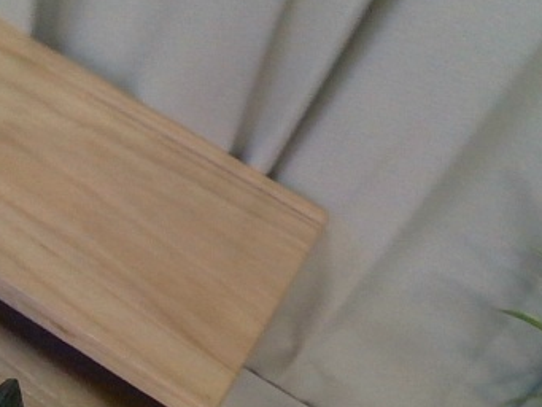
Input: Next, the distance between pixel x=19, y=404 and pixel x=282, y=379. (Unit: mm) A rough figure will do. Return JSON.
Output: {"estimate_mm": 547}
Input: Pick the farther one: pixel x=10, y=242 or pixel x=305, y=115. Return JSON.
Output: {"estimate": "pixel x=305, y=115"}
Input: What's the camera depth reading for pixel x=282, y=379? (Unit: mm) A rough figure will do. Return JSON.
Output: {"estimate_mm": 619}
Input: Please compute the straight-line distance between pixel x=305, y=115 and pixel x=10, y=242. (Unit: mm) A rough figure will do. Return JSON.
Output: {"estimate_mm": 261}
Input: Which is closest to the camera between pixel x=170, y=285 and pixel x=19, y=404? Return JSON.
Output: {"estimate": "pixel x=19, y=404"}
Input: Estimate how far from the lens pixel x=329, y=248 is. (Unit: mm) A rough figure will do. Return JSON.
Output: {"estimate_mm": 532}
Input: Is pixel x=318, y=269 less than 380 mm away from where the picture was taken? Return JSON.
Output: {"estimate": false}
